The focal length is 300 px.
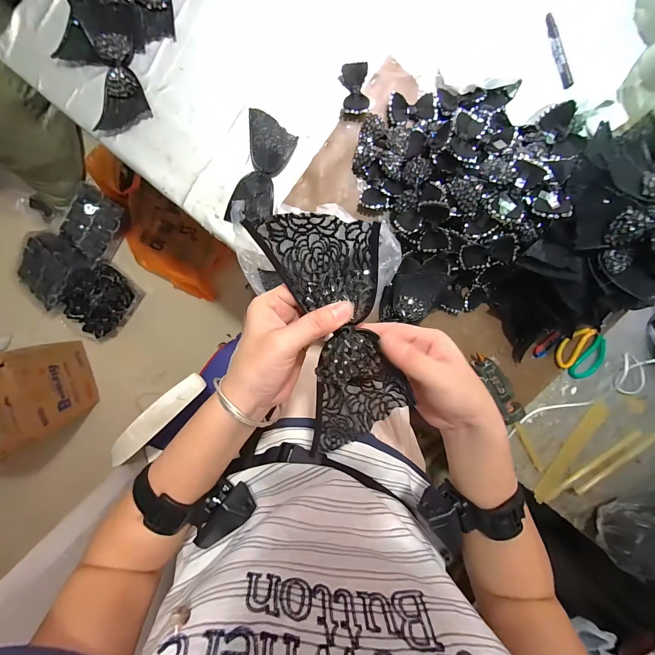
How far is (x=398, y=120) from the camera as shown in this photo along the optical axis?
21.99 inches

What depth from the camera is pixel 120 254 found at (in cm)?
122.7

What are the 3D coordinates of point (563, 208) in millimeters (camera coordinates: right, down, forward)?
(370, -186, 477)

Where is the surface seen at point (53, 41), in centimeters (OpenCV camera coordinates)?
(-47.6, -49.5, 52.7)

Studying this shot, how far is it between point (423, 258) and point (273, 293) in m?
0.407

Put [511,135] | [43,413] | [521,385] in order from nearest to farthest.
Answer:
1. [511,135]
2. [521,385]
3. [43,413]

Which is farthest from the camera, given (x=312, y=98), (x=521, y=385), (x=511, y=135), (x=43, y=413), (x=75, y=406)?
(x=75, y=406)

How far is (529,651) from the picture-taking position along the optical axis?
0.911ft

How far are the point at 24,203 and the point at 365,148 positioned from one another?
1385 millimetres

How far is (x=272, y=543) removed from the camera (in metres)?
0.243

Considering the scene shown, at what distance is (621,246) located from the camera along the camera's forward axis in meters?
0.476

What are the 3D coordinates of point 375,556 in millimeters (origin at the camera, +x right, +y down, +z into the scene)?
(40, 193, 255)

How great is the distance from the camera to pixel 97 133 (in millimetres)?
549

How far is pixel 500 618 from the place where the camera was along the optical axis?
0.995 ft

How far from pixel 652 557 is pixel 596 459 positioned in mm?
206

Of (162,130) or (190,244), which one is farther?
(190,244)

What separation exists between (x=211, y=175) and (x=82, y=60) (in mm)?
272

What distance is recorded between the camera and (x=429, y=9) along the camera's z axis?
1.793 feet

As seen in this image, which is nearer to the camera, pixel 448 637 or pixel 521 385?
pixel 448 637

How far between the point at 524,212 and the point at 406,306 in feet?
0.775

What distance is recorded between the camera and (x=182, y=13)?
52.8 cm

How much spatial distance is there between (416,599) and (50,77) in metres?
0.902
